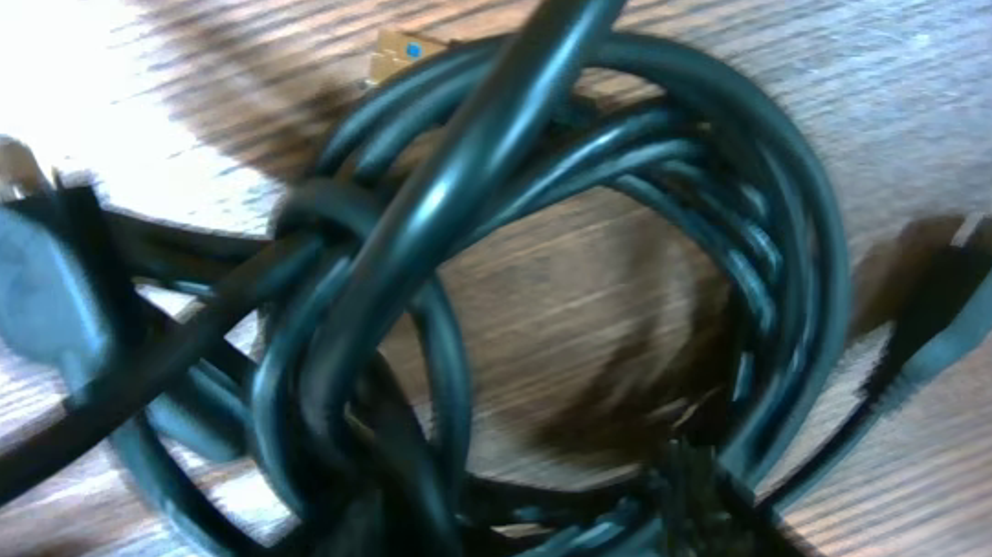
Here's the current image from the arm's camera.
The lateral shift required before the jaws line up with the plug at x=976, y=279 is 9.4 cm right.
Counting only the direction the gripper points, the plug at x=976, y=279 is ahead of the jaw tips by 4.5 cm.
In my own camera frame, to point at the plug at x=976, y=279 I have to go up.
